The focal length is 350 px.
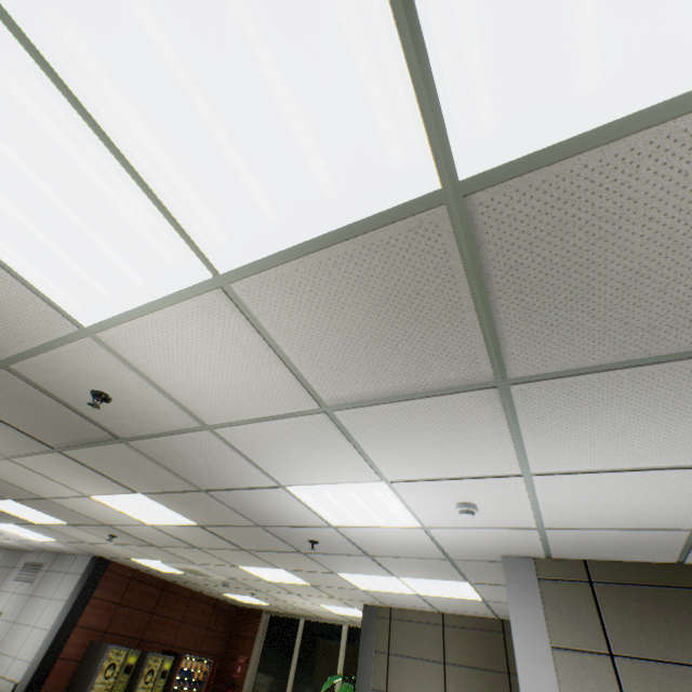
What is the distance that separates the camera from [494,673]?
5477mm

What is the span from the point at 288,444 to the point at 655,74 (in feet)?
8.14

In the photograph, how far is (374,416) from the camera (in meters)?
2.09

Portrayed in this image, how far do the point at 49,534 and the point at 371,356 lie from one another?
8.64m

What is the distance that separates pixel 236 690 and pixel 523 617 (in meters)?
10.2

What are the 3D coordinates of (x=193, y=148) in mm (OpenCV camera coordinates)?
(-502, -647, 1135)

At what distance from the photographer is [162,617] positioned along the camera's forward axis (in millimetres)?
8695

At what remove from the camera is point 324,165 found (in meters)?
1.11

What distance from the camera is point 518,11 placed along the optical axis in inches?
31.6

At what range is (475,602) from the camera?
5316mm

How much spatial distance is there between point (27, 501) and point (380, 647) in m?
6.33

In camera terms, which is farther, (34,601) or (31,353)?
(34,601)

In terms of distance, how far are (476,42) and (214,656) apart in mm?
13596

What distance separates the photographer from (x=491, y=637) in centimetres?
577

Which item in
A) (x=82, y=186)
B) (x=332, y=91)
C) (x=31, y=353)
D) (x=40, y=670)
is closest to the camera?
(x=332, y=91)

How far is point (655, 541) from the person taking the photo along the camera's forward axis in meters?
2.74

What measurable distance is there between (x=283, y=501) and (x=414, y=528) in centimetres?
131

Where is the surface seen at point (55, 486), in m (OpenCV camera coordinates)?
(-3.57, 1.72, 4.25)

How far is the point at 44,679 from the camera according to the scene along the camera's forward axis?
654 centimetres

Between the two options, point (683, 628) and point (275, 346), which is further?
point (683, 628)

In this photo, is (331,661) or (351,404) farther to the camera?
(331,661)

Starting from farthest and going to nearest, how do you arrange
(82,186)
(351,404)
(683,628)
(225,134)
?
1. (683,628)
2. (351,404)
3. (82,186)
4. (225,134)

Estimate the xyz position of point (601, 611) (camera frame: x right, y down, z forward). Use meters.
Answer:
(2.21, 2.29, 2.98)
